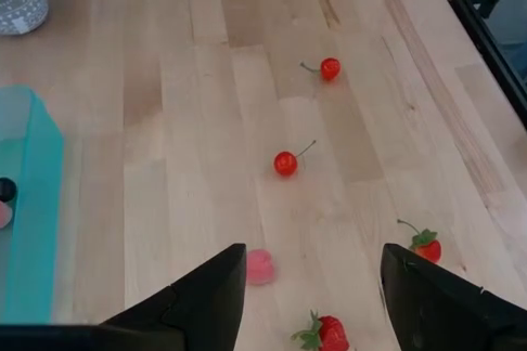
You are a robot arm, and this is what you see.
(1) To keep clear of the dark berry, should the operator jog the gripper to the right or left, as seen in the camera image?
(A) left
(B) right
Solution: (B) right
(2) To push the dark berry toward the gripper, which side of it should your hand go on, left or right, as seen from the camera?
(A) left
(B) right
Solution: (A) left
